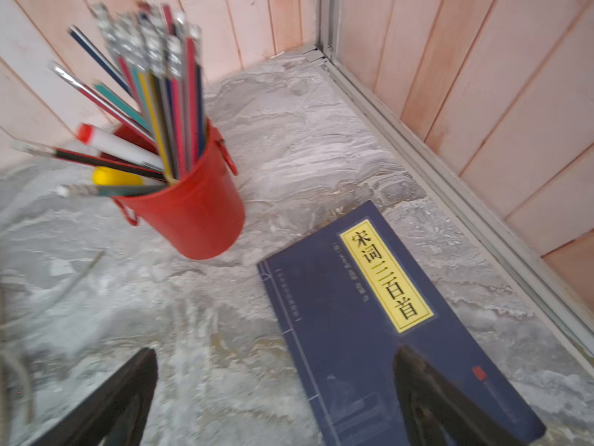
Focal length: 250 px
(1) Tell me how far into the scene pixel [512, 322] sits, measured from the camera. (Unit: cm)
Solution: Estimated at 21.8 centimeters.
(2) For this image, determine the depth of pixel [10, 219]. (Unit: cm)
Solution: 31.9 centimeters, roughly.
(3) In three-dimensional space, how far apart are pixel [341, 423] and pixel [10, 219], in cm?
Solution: Approximately 48.0 centimeters.
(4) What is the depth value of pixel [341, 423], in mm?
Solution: I'd estimate 188 millimeters.
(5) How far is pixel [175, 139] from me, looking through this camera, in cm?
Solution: Maybe 16.9 centimeters.
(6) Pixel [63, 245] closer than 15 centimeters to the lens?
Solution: no
